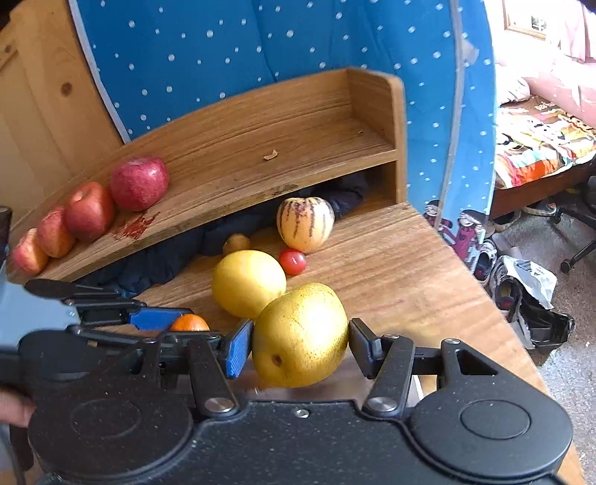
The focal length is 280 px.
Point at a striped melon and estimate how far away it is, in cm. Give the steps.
Location: (305, 221)
Endpoints: (277, 226), (332, 224)
Size in the image = √((332 - 277)² + (226 - 224)²) = 55 px
Physical size ≈ 5.0 cm
Distance from the camera = focal length · physical size / size in the image = 280 · 5.0 / 55 = 25.5 cm
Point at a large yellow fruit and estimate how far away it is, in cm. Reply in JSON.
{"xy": [301, 332], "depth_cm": 11.5}
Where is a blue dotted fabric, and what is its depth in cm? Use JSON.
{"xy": [166, 59], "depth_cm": 21.7}
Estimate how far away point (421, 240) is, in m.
0.250
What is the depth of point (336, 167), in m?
0.246
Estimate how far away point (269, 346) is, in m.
0.117
